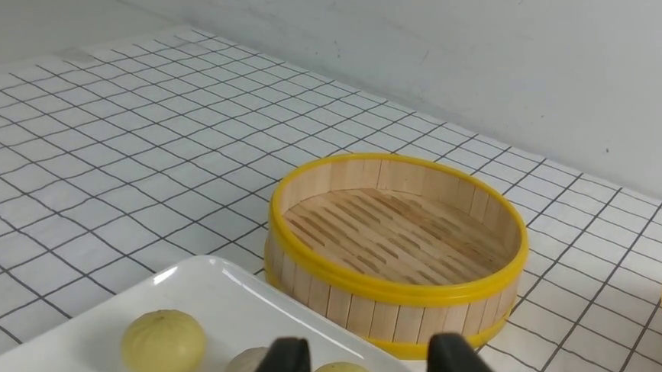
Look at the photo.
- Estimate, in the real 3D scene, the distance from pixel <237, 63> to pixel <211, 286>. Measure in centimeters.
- 60.4 cm.
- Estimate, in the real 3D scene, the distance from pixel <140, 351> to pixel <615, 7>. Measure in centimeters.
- 62.8 cm.
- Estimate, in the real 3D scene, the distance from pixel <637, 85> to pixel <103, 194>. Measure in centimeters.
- 59.9 cm.
